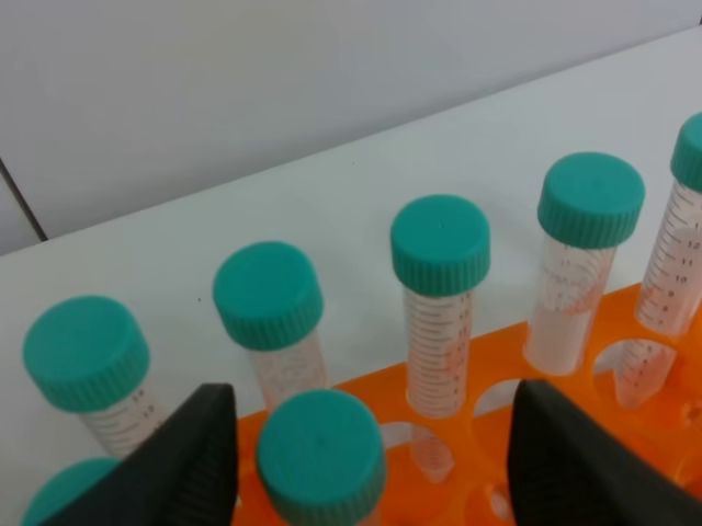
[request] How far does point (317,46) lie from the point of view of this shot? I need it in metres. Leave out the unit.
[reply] 0.338
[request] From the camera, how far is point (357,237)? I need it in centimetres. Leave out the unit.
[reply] 32.1
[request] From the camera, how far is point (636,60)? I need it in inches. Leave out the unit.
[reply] 16.1
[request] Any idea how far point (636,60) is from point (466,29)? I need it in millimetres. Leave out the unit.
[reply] 119
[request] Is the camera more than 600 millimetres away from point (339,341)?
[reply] nope
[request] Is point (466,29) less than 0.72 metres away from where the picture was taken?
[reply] yep
